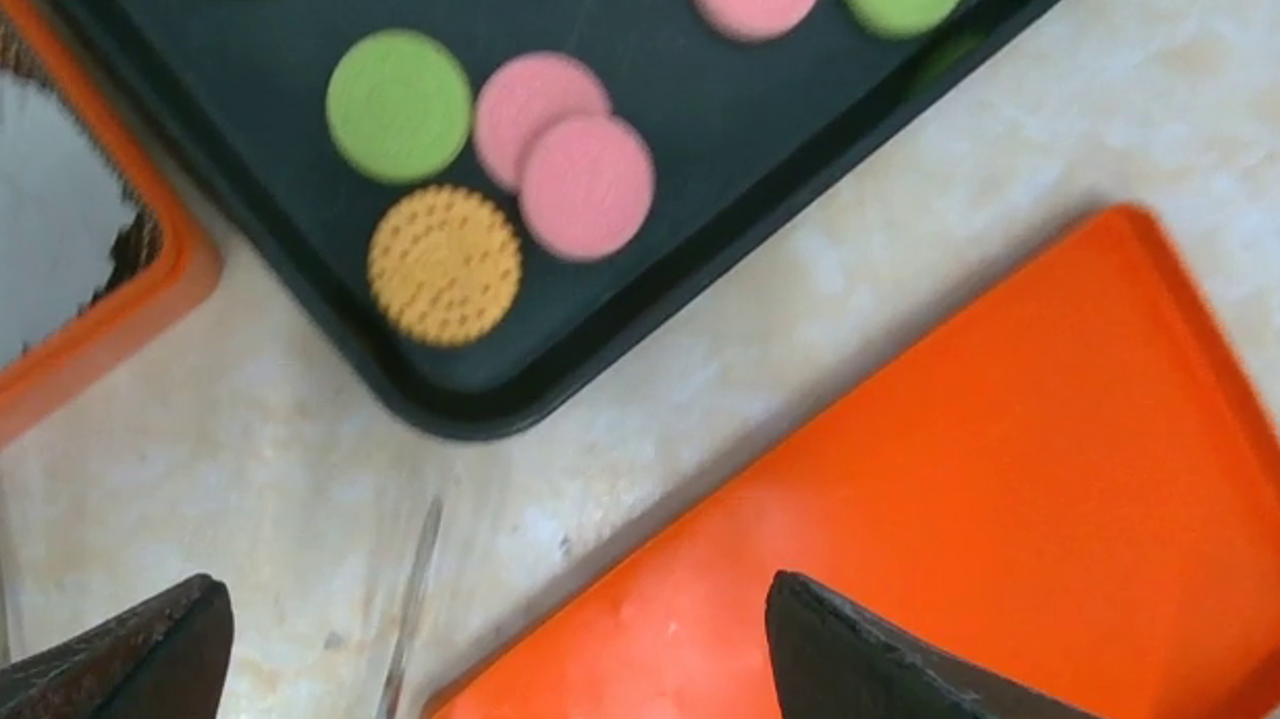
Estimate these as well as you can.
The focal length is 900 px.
[request] Should I tell a person facing the camera to turn to their left from the orange lid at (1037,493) to find the orange cookie? Answer in JSON.
[reply] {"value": "no"}
[request] If you rotated this photo by 180 degrees, would the orange lid be the lower of the two, compared with the orange cookie? Answer in JSON.
[reply] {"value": "no"}
[request] If a tape measure were stretched from the orange lid to the orange cookie, which way would it unroll in the image, right or left? Answer in JSON.
[reply] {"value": "left"}
